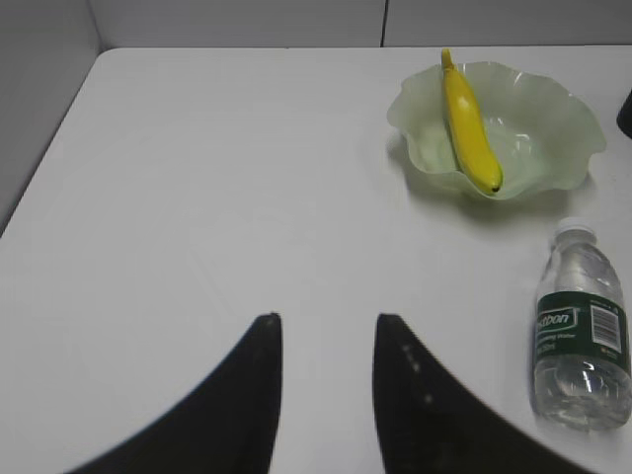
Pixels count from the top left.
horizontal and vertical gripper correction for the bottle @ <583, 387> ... right: 16.6 cm, then down: 13.6 cm
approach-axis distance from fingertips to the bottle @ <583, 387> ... 15.5 cm
